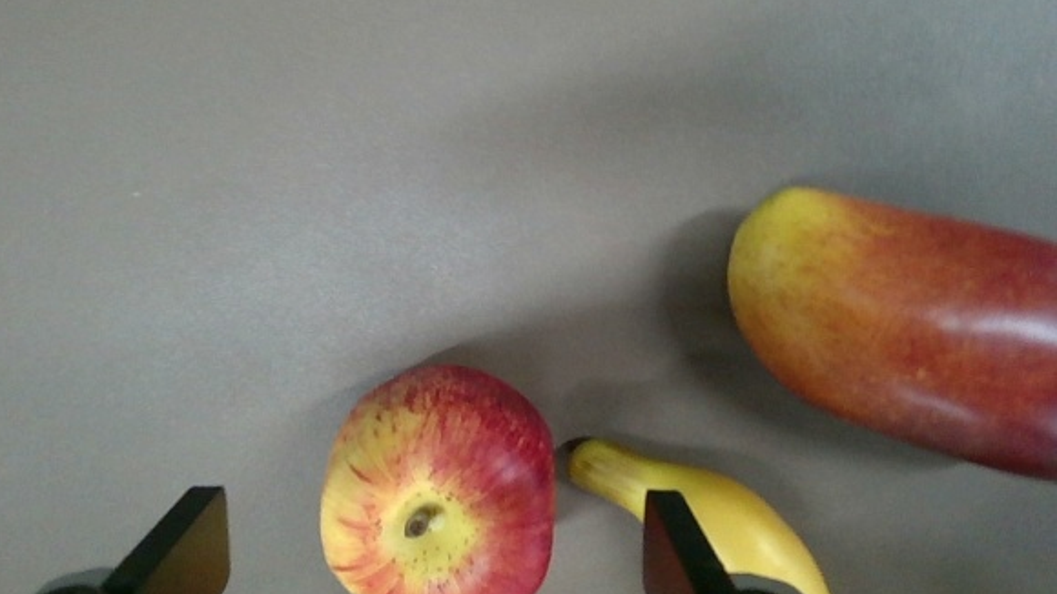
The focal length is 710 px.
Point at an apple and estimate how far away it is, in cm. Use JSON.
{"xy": [440, 480], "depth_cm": 18.5}
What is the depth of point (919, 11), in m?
0.219
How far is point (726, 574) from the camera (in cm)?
11.7
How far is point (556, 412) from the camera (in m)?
0.243
